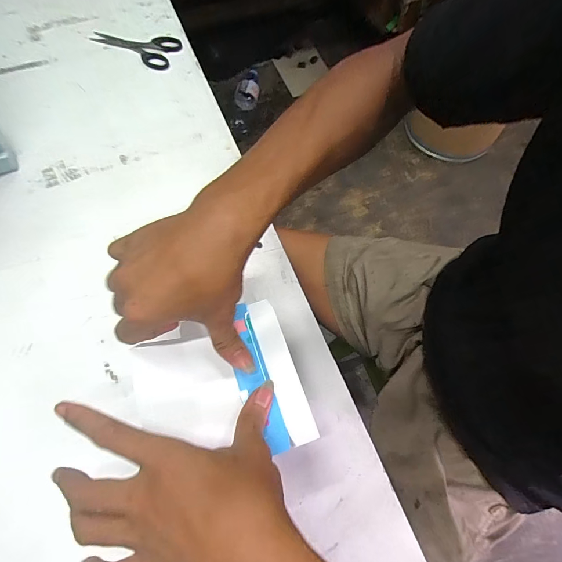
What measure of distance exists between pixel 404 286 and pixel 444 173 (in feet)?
3.381

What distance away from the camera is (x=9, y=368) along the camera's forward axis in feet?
1.237

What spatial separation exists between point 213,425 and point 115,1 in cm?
76.0

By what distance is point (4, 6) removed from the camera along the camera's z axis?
65.8 centimetres

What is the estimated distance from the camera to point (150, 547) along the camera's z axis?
19.7 cm

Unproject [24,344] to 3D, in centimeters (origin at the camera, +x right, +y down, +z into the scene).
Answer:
(-28.4, 7.1, 38.9)

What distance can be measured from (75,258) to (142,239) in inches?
9.47

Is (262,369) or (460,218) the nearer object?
(262,369)

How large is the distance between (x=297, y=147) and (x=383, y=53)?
0.140 metres

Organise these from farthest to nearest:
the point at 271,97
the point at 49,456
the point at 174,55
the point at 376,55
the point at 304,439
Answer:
1. the point at 271,97
2. the point at 174,55
3. the point at 49,456
4. the point at 376,55
5. the point at 304,439

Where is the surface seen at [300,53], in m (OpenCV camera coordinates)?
(0.088, -0.959, 1.512)

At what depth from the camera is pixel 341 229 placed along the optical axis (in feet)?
4.062

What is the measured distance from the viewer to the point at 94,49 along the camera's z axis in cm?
59.7

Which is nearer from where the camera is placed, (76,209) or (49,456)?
(49,456)

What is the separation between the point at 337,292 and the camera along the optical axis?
539 mm

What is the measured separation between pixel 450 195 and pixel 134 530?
1.401m

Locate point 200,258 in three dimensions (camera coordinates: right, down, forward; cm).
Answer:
(-5.2, -1.4, 22.9)

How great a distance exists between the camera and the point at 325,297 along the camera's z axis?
55.8 centimetres

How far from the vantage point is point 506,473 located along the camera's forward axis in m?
0.395

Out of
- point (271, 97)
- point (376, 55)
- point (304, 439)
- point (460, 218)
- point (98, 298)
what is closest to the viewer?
point (304, 439)

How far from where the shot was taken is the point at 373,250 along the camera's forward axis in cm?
53.7
